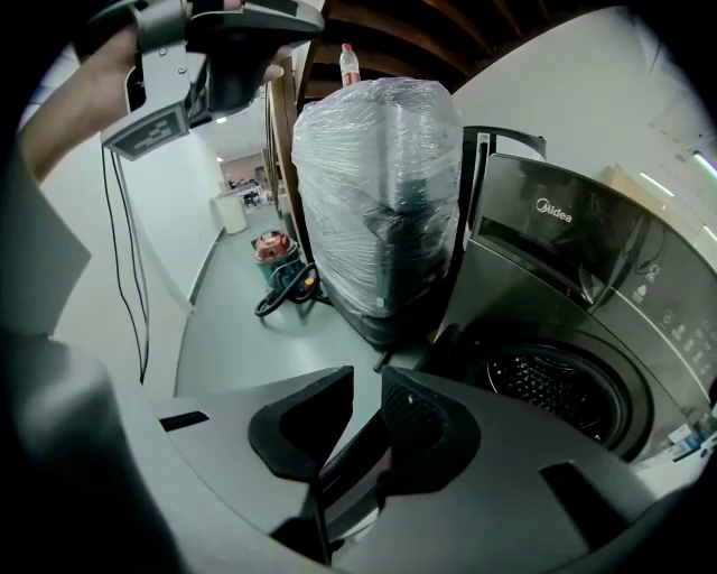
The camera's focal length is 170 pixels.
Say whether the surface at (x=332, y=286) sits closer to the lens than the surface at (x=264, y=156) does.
Yes.

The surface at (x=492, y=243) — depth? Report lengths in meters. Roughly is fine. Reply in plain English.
0.21 m or so.

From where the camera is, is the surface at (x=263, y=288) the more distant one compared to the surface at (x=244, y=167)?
No.

